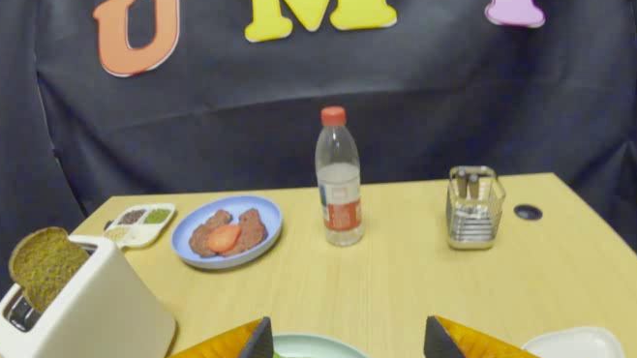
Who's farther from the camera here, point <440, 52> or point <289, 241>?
point <440, 52>
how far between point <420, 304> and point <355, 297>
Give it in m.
0.085
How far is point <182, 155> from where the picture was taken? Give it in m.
0.799
